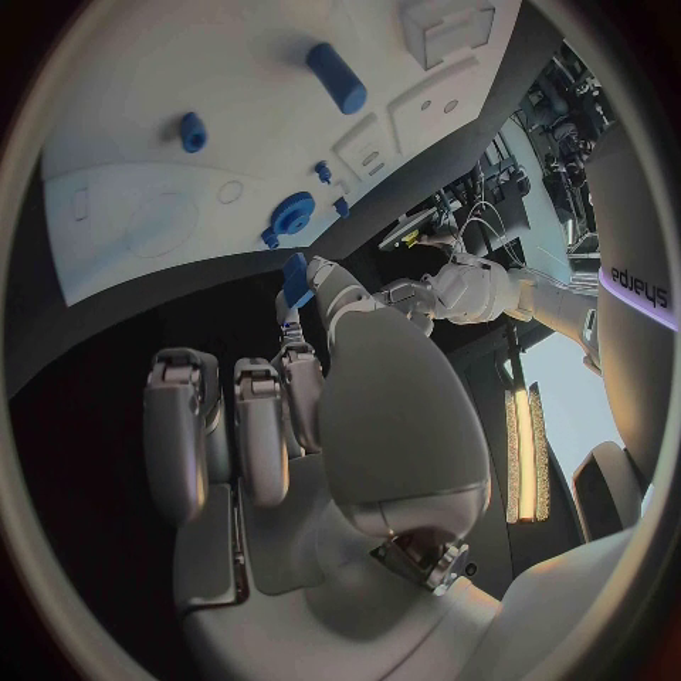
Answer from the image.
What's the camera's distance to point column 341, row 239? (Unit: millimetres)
About 496 millimetres.
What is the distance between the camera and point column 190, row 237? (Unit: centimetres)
Maybe 14.2 centimetres.
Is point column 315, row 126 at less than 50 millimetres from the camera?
No
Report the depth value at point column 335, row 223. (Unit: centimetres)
I'd say 37.0 centimetres.
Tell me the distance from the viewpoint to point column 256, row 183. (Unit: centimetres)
About 14.3 centimetres from the camera.
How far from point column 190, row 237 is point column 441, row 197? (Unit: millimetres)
approx 1447 millimetres
